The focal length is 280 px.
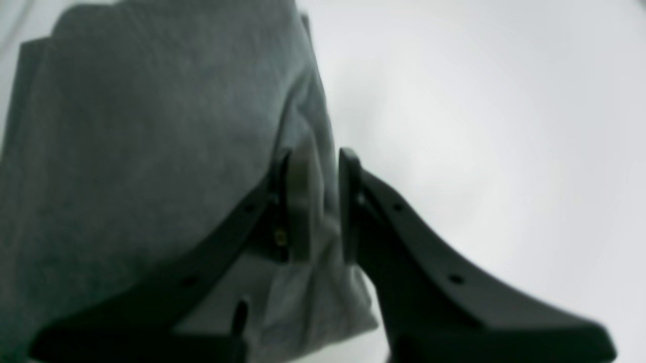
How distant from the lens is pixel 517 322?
4.7 centimetres

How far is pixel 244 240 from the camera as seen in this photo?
0.231 feet

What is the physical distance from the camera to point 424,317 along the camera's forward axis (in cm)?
6.2

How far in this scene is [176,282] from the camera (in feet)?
0.186

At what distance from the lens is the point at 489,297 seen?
5.2 centimetres

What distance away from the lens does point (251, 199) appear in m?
0.087

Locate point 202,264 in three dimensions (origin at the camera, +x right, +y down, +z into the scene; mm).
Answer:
(-27, 18, 62)

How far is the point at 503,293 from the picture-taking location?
0.053m

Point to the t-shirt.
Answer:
(141, 126)

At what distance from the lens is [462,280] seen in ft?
0.187

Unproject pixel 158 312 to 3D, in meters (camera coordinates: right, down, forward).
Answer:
(-0.030, 0.023, 0.049)
